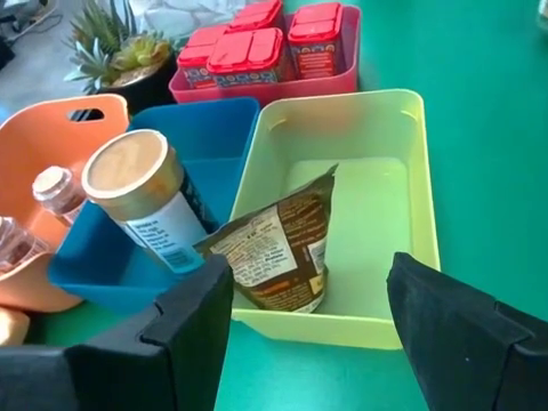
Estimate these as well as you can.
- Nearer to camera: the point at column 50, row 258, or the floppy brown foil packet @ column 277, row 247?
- The floppy brown foil packet @ column 277, row 247
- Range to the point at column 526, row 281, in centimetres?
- 25 centimetres
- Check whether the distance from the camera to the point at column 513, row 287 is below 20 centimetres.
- No
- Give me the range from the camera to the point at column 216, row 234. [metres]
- 0.19 metres
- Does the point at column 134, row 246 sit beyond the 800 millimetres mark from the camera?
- No
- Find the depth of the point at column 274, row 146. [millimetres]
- 345 millimetres
